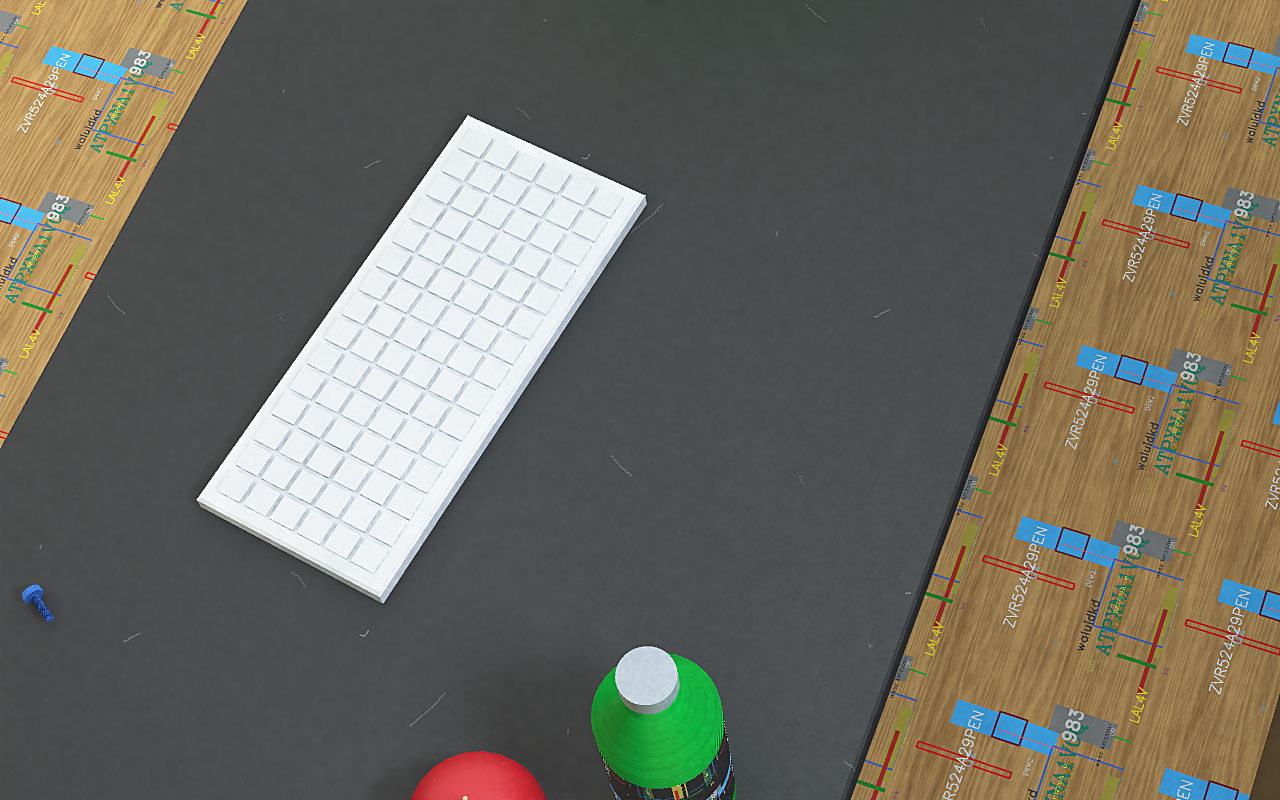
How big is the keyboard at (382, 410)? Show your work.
Actual span ≈ 30.1 cm
Opposite edges: (289, 552), (552, 154)
Span in the image = √((552 − 289)² + (552 − 154)²) = 477 px
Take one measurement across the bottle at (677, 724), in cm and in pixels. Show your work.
Actual span ≈ 6.4 cm
Opposite edges: (596, 740), (723, 716)
Span in the image = √((723 − 596)² + (740 − 716)²) = 129 px
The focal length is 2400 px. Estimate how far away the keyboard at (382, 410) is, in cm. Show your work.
Distance from the camera = focal length × actual span ÷ span in the image = 2400 × 30.1 ÷ 477 = 151.4 cm
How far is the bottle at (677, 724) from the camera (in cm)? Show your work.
Distance from the camera = focal length × actual span ÷ span in the image = 2400 × 6.4 ÷ 129 = 119.1 cm
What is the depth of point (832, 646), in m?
1.339
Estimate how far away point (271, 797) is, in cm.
132.9
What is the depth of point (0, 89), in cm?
243.1
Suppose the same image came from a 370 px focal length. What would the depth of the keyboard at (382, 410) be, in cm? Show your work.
Distance from the camera = focal length × actual span ÷ span in the image = 370 × 30.1 ÷ 477 = 23.3 cm
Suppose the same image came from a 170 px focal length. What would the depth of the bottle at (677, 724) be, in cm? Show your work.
Distance from the camera = focal length × actual span ÷ span in the image = 170 × 6.4 ÷ 129 = 8.4 cm
